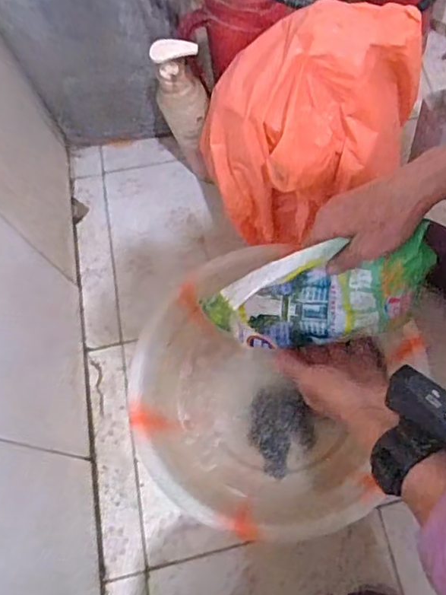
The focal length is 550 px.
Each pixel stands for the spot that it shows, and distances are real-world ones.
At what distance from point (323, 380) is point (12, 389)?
32.5 cm

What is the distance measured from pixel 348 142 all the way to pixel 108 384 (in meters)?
0.46

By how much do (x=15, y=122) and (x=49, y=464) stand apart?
42.5 centimetres

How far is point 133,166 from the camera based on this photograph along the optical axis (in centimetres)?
92.3

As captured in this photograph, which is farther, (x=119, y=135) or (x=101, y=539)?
(x=119, y=135)

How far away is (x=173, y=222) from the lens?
0.87 m

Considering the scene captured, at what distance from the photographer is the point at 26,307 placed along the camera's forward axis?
68.1 cm

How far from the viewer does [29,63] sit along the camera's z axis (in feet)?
2.52

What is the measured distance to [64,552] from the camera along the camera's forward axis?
25.89 inches

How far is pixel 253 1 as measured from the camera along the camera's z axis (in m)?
0.62

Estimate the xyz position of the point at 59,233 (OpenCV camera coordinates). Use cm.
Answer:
(-21.3, -9.2, 80.8)

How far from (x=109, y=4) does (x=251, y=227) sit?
1.041 ft

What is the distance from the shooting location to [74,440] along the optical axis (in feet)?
2.37

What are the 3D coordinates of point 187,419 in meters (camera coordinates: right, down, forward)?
(-0.037, 0.153, 0.737)

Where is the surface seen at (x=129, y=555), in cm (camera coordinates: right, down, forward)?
(-10.1, 30.2, 70.9)

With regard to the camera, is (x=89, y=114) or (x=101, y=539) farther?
(x=89, y=114)

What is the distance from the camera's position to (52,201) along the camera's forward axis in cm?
81.8

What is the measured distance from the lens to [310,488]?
693 millimetres

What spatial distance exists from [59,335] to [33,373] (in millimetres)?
88

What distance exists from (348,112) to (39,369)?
0.45 meters
